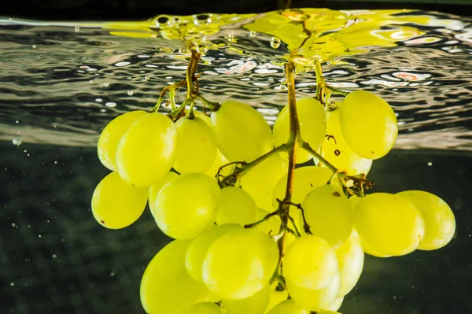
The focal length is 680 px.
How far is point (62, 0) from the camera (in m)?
0.179
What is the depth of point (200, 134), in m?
0.228
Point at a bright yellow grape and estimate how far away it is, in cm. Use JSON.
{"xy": [240, 264], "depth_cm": 19.2}
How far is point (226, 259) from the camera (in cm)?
19.2
